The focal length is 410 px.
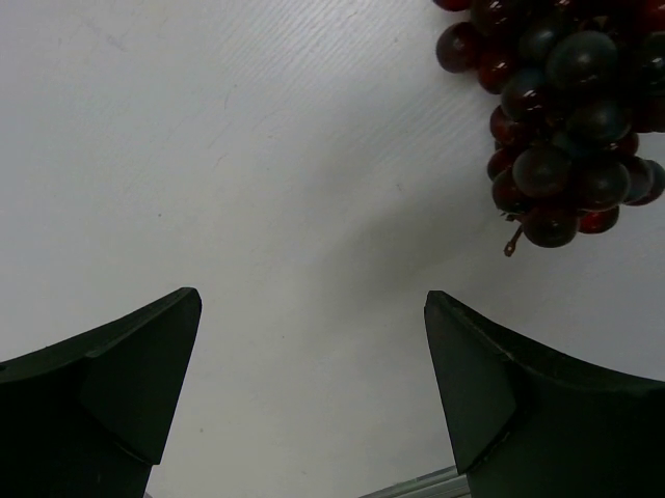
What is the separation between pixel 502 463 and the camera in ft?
0.278

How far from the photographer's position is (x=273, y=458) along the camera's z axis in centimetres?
37.6

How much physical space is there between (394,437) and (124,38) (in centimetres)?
33.8

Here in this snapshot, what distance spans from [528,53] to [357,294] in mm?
171

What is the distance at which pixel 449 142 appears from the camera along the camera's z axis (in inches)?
8.66

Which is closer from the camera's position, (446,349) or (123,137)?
(446,349)

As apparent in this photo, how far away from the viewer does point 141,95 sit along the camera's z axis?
256 millimetres

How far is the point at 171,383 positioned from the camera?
12.6cm

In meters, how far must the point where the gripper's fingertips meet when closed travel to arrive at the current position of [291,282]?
0.138

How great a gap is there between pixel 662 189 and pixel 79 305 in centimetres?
41.2

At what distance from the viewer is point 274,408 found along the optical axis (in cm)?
34.7

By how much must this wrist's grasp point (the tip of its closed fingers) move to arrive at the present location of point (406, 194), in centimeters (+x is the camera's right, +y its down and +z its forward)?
(5.3, -5.1, 8.9)

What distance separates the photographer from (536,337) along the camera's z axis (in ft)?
0.836

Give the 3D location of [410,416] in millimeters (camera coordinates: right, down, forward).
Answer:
(66, 125, 310)

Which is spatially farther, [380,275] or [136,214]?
[136,214]

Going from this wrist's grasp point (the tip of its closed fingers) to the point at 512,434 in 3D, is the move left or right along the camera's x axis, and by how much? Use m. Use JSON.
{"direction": "right", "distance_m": 0.043}

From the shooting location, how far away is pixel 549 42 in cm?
14.2

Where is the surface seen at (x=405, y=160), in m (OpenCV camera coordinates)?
(0.046, -0.052, 0.230)

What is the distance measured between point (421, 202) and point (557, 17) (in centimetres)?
11.3

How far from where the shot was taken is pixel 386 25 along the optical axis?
20.4 cm

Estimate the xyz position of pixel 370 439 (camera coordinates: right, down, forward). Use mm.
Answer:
(37, 153, 332)

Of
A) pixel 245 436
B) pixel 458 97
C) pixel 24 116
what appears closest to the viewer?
pixel 458 97

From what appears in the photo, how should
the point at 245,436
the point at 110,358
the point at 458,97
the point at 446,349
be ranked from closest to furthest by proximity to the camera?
the point at 110,358 < the point at 446,349 < the point at 458,97 < the point at 245,436

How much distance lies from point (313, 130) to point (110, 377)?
181 millimetres

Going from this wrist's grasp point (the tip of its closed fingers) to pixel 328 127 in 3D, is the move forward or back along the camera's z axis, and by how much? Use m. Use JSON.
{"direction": "forward", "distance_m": 0.084}

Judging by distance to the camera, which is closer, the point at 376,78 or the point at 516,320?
the point at 376,78

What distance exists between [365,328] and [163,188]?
171 mm
